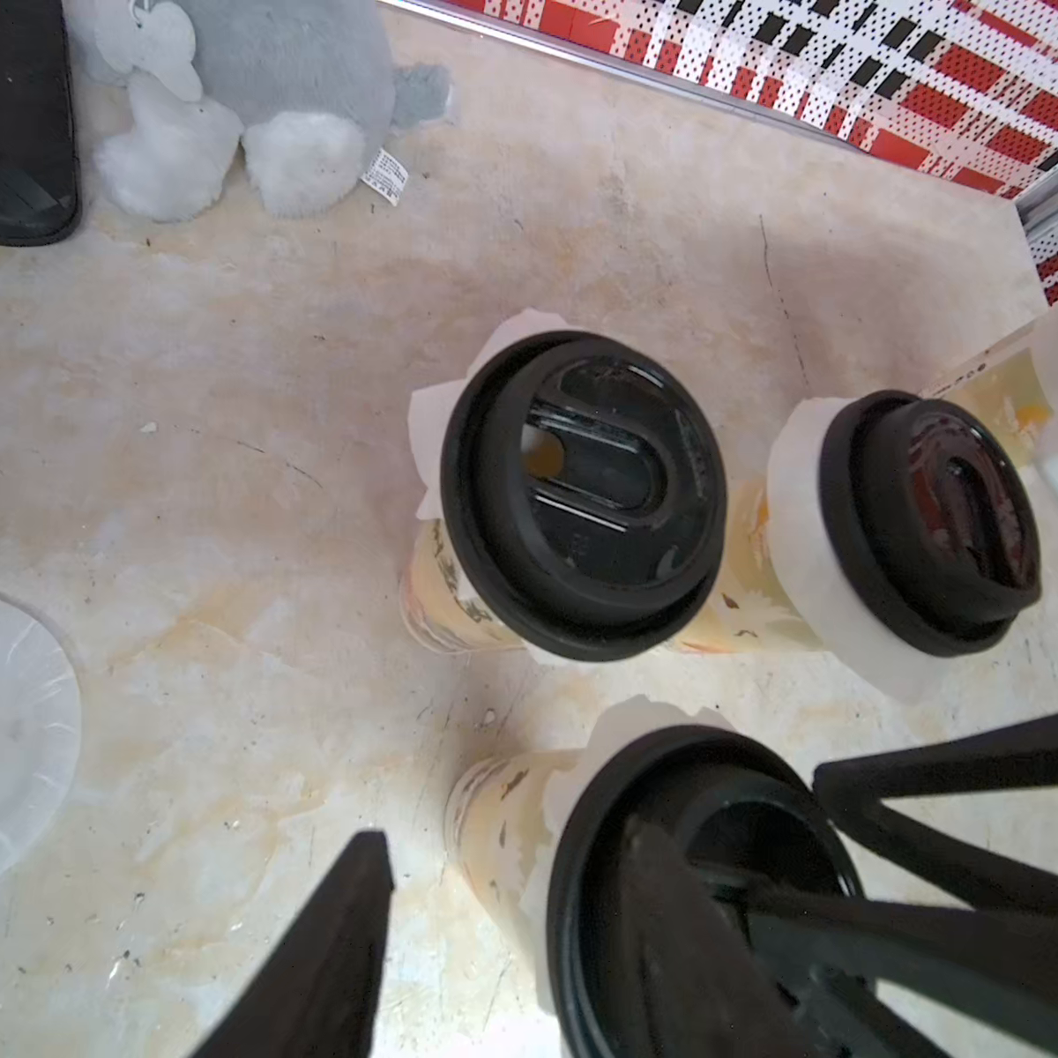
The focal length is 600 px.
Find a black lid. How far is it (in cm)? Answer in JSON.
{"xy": [592, 538], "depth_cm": 15.1}
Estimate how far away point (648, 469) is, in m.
0.16
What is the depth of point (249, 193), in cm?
35.0
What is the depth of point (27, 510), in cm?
27.3
